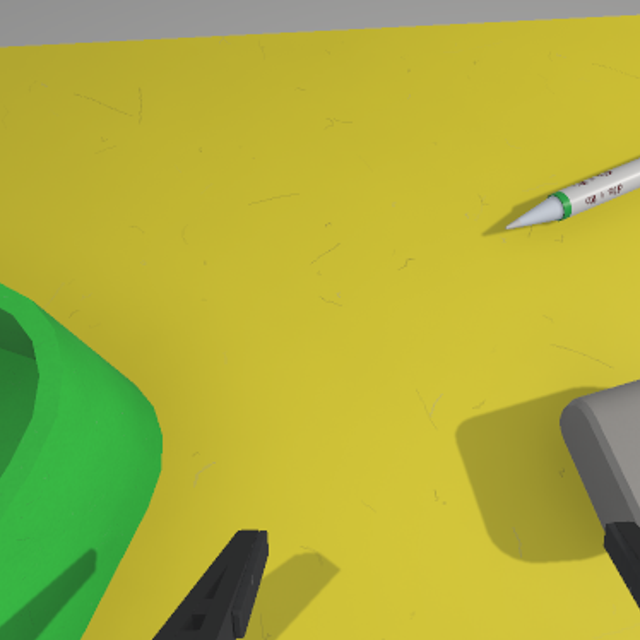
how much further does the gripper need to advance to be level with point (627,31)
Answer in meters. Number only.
0.188

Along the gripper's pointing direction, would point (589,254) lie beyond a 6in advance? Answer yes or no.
no

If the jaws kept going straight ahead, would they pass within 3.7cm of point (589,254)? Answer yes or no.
no

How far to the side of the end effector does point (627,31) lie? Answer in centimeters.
right 11.0

